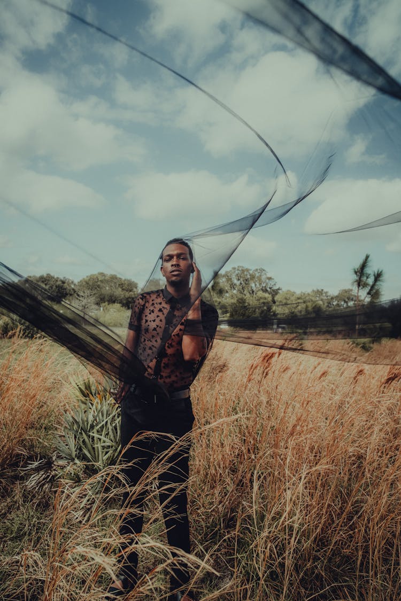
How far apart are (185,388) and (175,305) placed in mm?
501

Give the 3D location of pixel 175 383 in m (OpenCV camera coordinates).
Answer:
(-0.12, 0.41, 1.65)

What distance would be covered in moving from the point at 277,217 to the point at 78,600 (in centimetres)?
165

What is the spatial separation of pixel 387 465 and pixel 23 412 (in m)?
3.39

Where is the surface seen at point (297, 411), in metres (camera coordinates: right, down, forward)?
(0.83, 0.95, 2.87)

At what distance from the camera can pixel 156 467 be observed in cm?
164

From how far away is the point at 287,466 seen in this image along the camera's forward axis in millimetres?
2035

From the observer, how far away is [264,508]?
2.06 metres

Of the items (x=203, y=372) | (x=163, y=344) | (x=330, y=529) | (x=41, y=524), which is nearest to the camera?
(x=163, y=344)

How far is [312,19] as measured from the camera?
34.5 inches

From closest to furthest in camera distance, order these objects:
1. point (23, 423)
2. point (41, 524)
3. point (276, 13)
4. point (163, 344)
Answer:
point (276, 13) → point (163, 344) → point (41, 524) → point (23, 423)

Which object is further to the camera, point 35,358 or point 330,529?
point 35,358

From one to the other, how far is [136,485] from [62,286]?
3.68ft

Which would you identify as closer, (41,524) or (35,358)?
(41,524)

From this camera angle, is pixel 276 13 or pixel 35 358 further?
pixel 35 358

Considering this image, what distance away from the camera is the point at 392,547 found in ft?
7.00

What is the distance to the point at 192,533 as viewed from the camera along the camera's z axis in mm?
2258

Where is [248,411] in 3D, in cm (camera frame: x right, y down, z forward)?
(48, 111, 335)

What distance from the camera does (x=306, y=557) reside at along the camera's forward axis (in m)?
1.91

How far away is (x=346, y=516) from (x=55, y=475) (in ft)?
7.39

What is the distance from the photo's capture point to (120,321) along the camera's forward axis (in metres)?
1.44

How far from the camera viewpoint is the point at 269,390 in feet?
11.5

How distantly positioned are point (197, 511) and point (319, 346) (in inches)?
68.6
